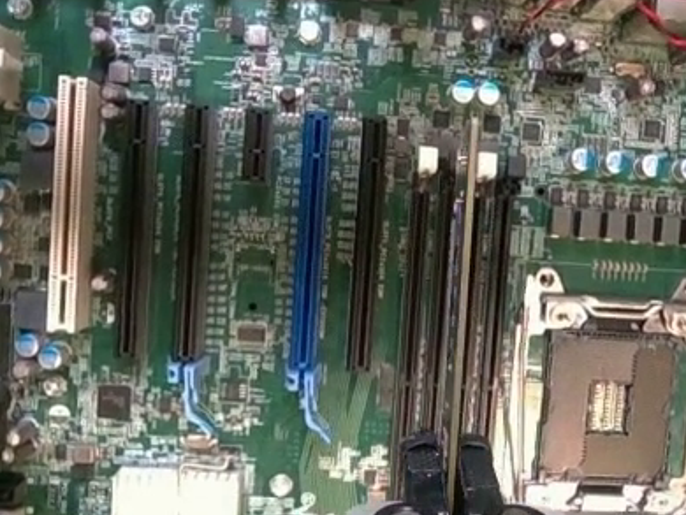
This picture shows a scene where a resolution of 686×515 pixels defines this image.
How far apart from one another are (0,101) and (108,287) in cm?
7.3

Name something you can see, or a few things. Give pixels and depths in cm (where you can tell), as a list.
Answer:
- ram (465, 278)
- motherboard (241, 241): 25.2 cm

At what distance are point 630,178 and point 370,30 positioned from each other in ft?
0.361

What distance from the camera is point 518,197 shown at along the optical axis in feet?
0.824

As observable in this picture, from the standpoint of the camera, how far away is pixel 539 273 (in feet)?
0.822

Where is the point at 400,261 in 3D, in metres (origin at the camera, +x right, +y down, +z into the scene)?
(0.021, 0.001, 0.252)

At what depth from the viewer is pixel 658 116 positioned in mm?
251

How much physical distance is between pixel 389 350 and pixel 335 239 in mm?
45

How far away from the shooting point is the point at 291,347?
245mm

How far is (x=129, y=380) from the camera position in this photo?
0.832ft

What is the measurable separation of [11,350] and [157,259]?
0.197ft

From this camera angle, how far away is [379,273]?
25.1 cm

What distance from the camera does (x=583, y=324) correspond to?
0.825ft

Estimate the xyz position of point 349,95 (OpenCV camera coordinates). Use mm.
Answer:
(3, -58, 249)

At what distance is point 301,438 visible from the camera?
10.04 inches
